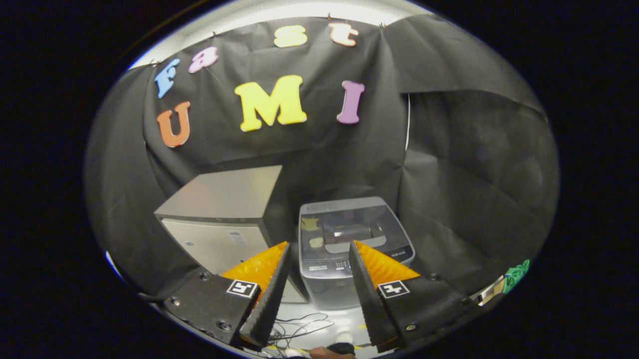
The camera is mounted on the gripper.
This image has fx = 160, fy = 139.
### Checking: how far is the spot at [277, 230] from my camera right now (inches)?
15.3

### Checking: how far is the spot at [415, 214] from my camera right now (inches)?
33.6

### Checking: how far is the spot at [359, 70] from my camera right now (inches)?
26.7

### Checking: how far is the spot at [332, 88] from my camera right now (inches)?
28.4

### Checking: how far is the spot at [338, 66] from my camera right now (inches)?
25.7

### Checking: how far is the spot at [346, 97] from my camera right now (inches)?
29.8

